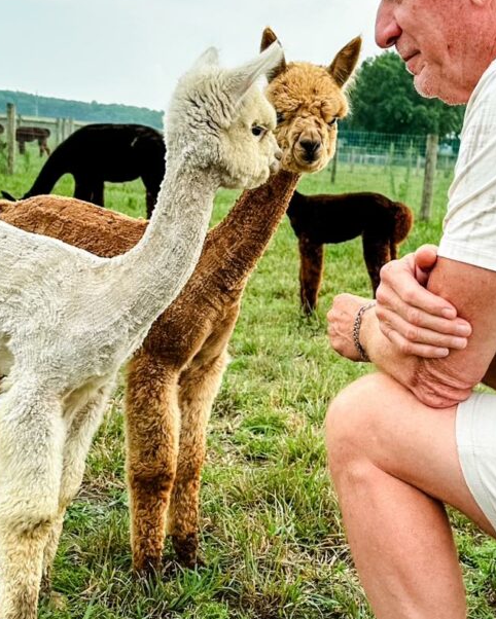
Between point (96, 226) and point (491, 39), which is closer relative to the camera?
point (491, 39)

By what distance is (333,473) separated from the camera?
1.97 metres

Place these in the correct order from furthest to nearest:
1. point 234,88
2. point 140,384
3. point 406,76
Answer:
point 406,76 → point 140,384 → point 234,88

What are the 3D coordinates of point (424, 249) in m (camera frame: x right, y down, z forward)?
(0.32, -0.11, 1.78)

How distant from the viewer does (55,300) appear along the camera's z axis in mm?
2612

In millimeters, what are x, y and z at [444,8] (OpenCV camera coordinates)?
(359, -551, 1867)

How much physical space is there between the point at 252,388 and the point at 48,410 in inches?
104

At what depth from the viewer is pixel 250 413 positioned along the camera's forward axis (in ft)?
15.5

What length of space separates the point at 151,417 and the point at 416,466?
4.20ft

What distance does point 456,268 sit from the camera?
170 centimetres

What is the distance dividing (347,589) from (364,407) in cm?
140

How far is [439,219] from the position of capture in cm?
1396

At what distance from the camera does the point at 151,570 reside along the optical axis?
3.04 meters

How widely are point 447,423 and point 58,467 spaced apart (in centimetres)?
120

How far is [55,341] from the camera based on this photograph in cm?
256

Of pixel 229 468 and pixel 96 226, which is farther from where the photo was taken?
pixel 229 468

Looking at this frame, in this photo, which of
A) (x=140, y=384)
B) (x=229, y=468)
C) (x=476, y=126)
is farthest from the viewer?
(x=229, y=468)

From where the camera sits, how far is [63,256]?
272cm

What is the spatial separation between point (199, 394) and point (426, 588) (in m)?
1.49

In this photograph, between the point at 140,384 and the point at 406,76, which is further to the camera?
the point at 406,76

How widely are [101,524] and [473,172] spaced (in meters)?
2.20

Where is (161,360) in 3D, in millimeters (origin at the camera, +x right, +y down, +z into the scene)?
(-264, 155, 2964)

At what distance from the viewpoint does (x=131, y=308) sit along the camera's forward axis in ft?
8.35
